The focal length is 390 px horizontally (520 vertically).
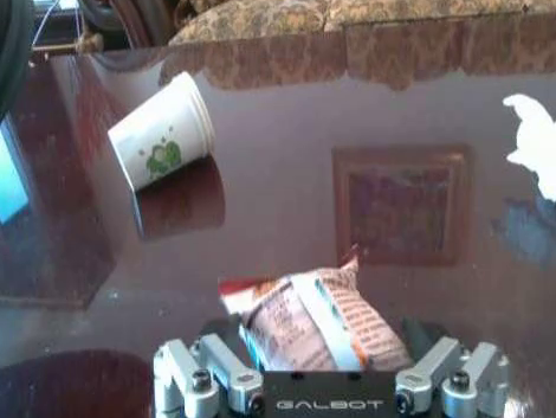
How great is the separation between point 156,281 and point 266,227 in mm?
101

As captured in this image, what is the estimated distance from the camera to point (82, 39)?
4.660ft

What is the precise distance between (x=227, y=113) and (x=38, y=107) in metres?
0.383

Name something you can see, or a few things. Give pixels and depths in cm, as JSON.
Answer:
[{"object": "paper cup", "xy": [161, 134], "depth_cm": 41.3}, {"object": "crumpled red-and-white wrapper", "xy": [311, 320], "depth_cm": 19.9}]

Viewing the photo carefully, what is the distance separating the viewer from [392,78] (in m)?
0.578

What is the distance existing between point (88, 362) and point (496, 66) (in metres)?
0.589

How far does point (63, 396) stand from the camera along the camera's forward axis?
0.262m

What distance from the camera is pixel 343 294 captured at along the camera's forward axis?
0.688 ft

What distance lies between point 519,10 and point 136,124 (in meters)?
1.079

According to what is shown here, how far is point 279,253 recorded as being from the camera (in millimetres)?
327

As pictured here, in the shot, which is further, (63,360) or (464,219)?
(464,219)

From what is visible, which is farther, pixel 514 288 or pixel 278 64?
pixel 278 64

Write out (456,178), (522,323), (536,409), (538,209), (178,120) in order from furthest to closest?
(178,120), (456,178), (538,209), (522,323), (536,409)

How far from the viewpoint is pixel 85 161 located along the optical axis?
513mm

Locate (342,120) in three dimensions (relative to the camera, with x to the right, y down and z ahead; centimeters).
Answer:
(8.5, -8.7, 49.6)

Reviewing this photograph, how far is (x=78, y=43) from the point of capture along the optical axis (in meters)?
1.425

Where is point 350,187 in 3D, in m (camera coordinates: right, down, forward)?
(0.073, -0.017, 0.382)

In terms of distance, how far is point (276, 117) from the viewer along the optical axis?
1.736 feet
